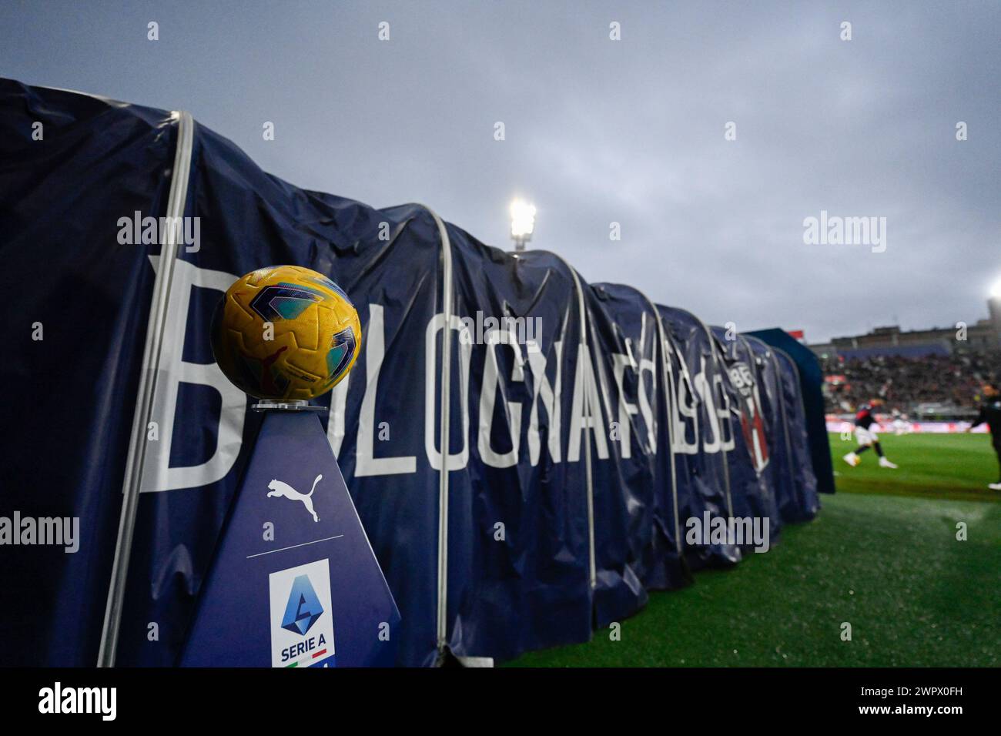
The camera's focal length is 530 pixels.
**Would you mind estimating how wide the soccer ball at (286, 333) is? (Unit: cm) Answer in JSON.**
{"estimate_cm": 22.0}

